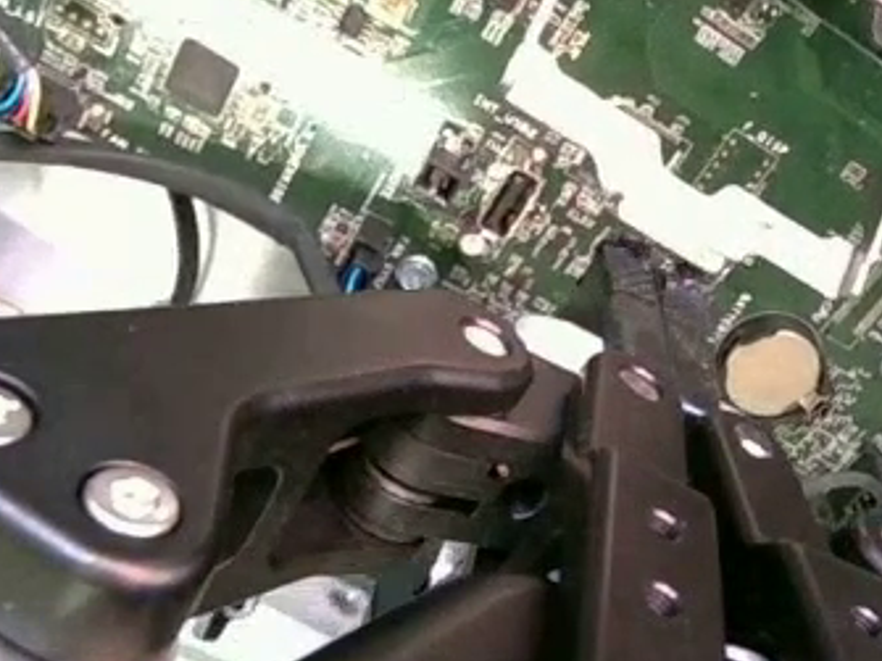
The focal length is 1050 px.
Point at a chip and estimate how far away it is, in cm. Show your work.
Pixel: (201, 77)
Edge pixels: (171, 63), (230, 92)
Apparent size = sqrt((230 - 171)^2 + (92 - 63)^2) = 66 px
True size: about 1.1 cm
Distance = focal length * true size / apparent size = 1050 * 1.1 / 66 = 17.5 cm
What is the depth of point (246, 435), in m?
0.086
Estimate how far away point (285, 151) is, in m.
0.196
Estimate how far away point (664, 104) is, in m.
0.190
